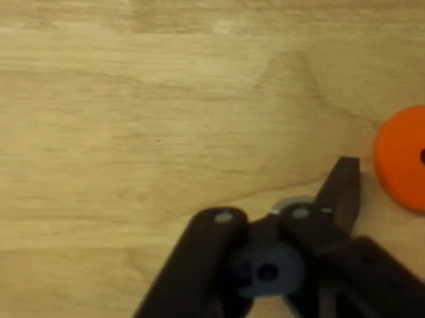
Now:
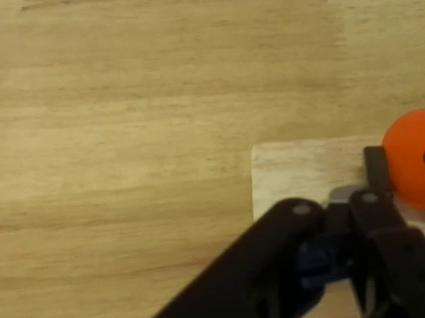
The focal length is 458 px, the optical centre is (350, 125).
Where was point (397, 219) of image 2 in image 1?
on the gripper
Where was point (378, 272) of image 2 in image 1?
on the gripper
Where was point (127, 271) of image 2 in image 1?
out of view
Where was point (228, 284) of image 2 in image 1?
on the gripper
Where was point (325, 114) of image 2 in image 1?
out of view
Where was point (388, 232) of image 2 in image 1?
on the gripper
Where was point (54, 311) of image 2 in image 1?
out of view
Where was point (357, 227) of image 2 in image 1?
on the gripper
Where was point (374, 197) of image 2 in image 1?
on the gripper
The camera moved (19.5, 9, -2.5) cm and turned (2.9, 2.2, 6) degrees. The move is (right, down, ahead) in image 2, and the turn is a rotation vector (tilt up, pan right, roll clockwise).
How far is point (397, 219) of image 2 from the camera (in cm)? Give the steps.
In image 1: it moves with the camera, so can't triangulate
Depth by eye ≈ 11.5 cm
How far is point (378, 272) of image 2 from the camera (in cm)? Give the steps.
In image 1: it moves with the camera, so can't triangulate
Depth by eye ≈ 9.6 cm
